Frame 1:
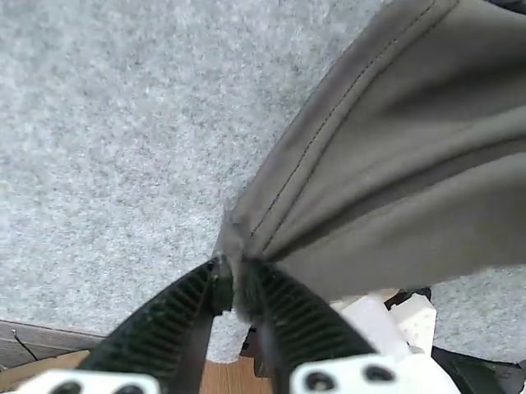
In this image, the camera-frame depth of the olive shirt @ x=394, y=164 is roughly 7 inches.
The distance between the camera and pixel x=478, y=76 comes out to 7 inches.
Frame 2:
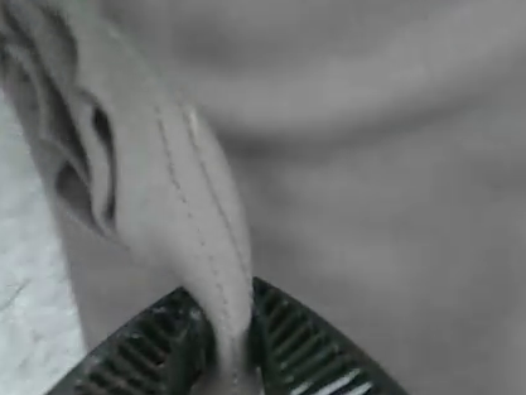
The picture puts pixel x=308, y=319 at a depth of 4 inches.
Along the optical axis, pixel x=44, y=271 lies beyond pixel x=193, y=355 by 2 inches.
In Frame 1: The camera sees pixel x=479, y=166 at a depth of 7 inches.
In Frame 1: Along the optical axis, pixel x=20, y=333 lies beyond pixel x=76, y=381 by 7 inches.
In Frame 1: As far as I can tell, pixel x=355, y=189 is 7 inches from the camera.
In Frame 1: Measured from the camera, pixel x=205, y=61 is 6 inches away.
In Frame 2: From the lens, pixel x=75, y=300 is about 6 inches away.
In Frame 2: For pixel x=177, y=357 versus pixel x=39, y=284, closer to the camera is pixel x=177, y=357.
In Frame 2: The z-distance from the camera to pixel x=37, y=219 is 6 inches.
